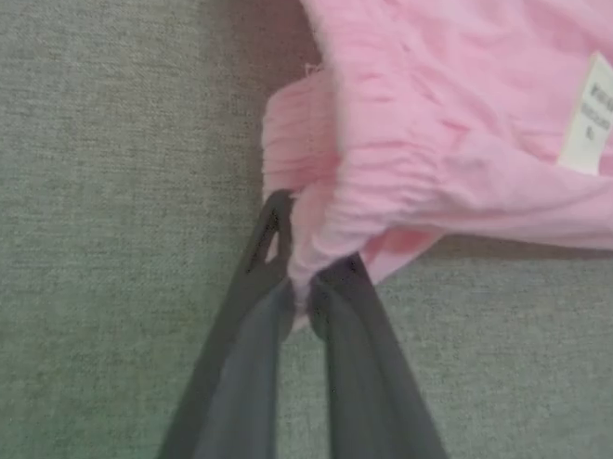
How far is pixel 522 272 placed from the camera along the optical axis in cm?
15.6

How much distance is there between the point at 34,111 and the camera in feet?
0.377

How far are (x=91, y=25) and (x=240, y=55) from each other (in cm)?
4.6

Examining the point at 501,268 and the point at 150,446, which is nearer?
the point at 150,446

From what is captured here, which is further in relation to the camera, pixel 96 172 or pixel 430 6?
pixel 430 6

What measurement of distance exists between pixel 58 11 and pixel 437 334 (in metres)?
0.148

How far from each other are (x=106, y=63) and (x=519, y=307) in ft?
0.490

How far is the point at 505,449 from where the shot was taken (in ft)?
0.464

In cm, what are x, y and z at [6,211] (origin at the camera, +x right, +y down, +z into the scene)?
(-7.4, -0.4, 10.7)

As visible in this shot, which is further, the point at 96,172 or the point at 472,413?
the point at 472,413

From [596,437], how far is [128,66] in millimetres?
187

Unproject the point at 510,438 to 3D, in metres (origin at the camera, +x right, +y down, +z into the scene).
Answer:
(0.059, 0.061, 0.143)

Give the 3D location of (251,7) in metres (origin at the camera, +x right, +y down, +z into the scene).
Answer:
(-0.019, -0.077, 0.147)

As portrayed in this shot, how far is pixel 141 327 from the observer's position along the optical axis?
112 millimetres

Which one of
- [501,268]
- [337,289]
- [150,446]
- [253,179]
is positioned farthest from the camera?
[501,268]

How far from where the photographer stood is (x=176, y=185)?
0.402 feet

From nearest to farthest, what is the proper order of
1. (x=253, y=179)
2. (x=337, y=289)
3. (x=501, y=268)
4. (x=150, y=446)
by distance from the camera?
(x=337, y=289), (x=150, y=446), (x=253, y=179), (x=501, y=268)

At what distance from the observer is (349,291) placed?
3.14 inches

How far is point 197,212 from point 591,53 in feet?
0.526

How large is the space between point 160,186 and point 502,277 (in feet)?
0.366

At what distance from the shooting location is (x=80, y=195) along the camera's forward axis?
0.373 ft

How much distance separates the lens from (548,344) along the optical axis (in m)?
0.154

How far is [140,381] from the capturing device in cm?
11.0
